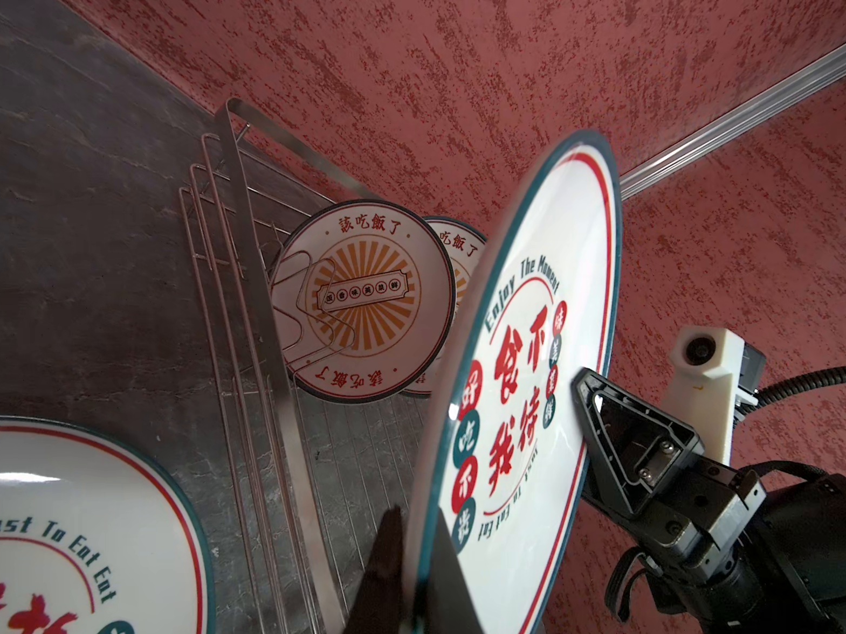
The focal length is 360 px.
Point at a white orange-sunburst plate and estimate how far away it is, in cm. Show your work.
Pixel: (362, 279)
Endpoints: (345, 202), (384, 396)
Span in the image = √((384 - 345)² + (396 - 202)²) = 198 px
True span ≈ 17.8 cm
Depth = focal length · true span / span in the image = 360 · 17.8 / 198 = 32.4 cm
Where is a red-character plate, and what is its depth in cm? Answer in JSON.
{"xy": [502, 452], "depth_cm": 14.7}
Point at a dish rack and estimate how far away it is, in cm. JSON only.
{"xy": [319, 459], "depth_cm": 34.8}
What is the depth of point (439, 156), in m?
0.588
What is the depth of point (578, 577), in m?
0.662
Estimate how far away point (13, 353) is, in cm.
19.9
